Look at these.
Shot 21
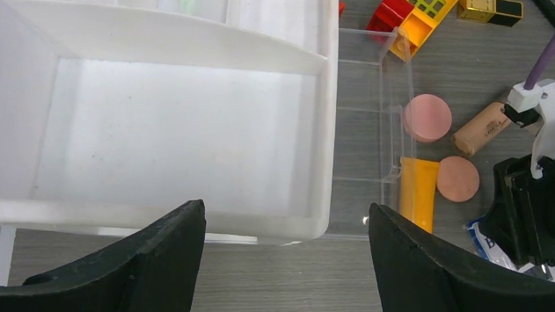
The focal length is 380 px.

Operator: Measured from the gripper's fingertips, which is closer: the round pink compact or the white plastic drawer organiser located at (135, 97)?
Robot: the white plastic drawer organiser
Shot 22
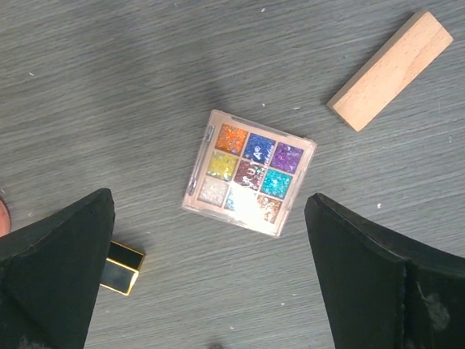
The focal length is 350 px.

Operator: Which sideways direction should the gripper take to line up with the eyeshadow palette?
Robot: right
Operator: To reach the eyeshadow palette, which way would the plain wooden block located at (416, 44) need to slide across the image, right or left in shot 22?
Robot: left
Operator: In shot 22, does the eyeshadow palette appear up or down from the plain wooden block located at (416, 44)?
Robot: down
